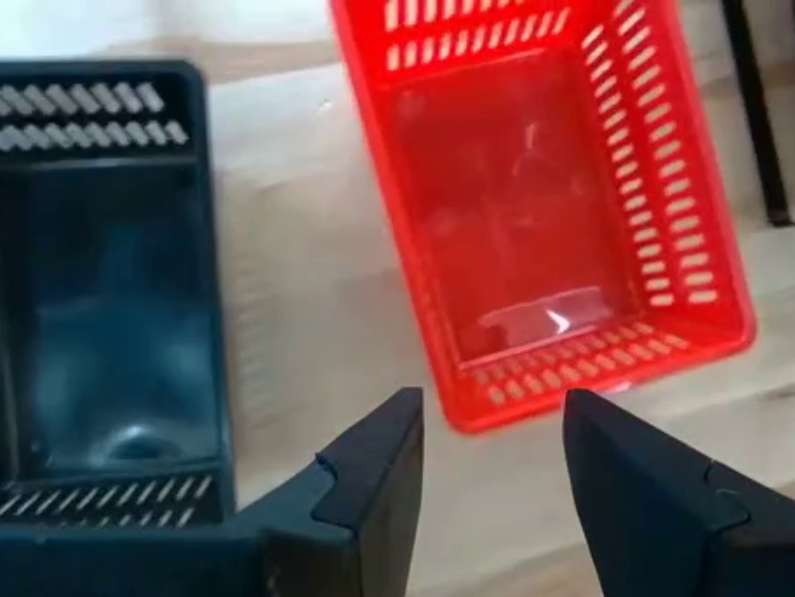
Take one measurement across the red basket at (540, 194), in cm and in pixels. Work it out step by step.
Physical span ≈ 11.3 cm
Edges: (391, 220), (707, 132)
Apparent span = sqrt((707 - 391)^2 + (220 - 132)^2) = 328 px
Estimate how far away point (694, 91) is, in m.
0.193
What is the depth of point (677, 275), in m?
0.223
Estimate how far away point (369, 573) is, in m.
0.061
